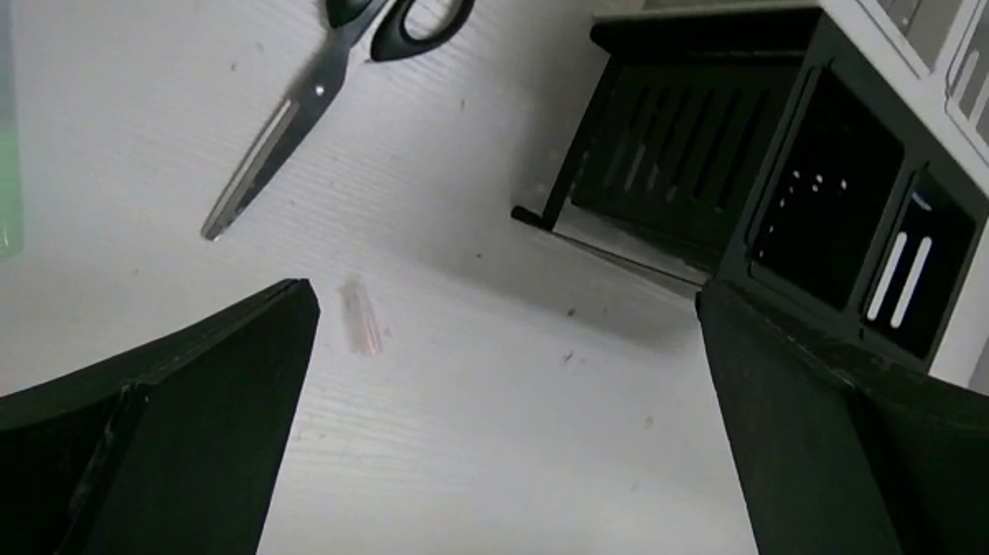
If I crop a thin strip at a time from the left side, which of the green highlighter near (9, 134) or the scissors near (353, 2) stays in the picture longer? Return JSON. -> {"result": "the scissors"}
After turning the image a quarter turn clockwise, would the green highlighter near (9, 134) sit below or above the scissors near (353, 2)? Return JSON. -> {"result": "above"}
